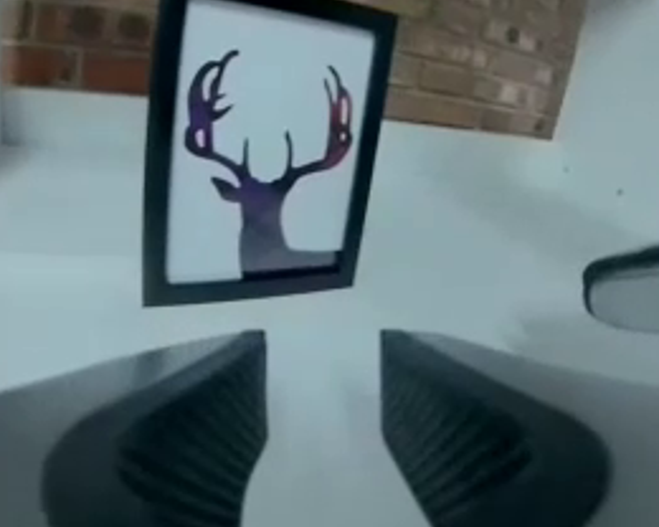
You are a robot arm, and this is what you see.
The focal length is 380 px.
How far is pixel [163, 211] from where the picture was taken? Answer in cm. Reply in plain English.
The camera is separated from pixel [163, 211] by 21.4 centimeters.

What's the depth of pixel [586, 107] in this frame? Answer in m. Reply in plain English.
Along the camera's viewing axis, pixel [586, 107] is 0.650 meters out.

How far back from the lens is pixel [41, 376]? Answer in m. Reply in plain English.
The camera sees pixel [41, 376] at a depth of 0.173 meters.

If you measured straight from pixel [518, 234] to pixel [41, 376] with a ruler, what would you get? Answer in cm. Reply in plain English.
A string stretched from pixel [518, 234] to pixel [41, 376] would measure 47.6 centimeters.

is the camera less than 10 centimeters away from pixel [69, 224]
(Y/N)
N

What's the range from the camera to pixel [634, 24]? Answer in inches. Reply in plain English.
From where the picture was taken, pixel [634, 24] is about 20.0 inches away.

